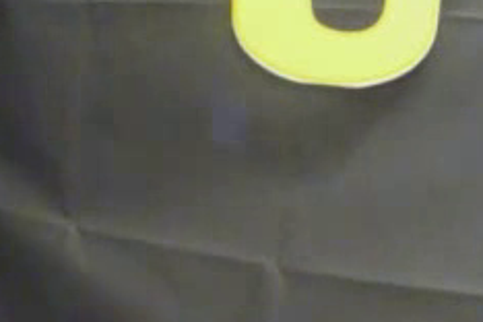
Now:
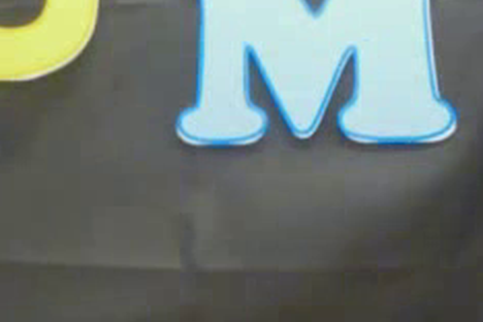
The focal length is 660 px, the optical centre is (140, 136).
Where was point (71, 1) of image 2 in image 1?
[410, 8]
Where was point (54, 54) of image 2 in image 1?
[391, 63]
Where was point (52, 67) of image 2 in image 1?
[388, 76]
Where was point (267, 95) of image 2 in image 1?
out of view
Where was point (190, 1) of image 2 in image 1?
out of view
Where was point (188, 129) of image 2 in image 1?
out of view
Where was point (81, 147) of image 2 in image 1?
[413, 162]
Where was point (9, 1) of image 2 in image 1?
[343, 2]
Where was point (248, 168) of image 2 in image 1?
out of view
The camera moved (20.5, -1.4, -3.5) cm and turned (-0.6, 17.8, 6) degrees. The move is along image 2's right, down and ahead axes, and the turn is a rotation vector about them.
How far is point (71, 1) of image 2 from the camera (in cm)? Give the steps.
Match in image 1: (410, 8)
Lens distortion: too large to triangulate
Depth: about 107.5 cm
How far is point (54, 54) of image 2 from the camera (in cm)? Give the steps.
Match in image 1: (391, 63)
Lens distortion: too large to triangulate
Depth: about 107.7 cm
